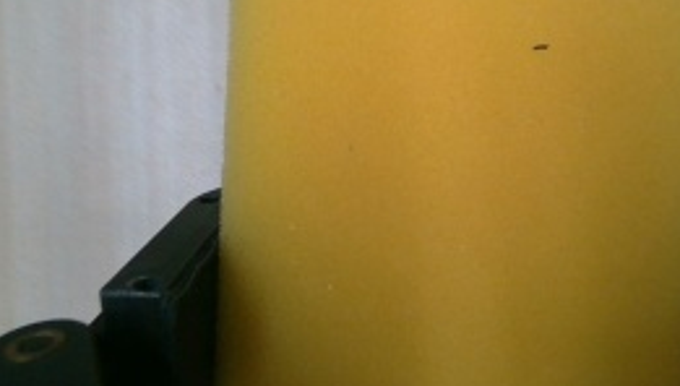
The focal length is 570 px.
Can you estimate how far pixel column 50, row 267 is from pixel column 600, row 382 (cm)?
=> approx. 16.3 cm
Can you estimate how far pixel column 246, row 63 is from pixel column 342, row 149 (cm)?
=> approx. 1.7 cm
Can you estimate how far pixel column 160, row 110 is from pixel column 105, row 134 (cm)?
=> approx. 1.8 cm
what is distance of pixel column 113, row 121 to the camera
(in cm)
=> approx. 17.7 cm
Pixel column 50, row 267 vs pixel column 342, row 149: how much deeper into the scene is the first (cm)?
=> approx. 11.4 cm
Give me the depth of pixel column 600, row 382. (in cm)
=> approx. 6.1 cm
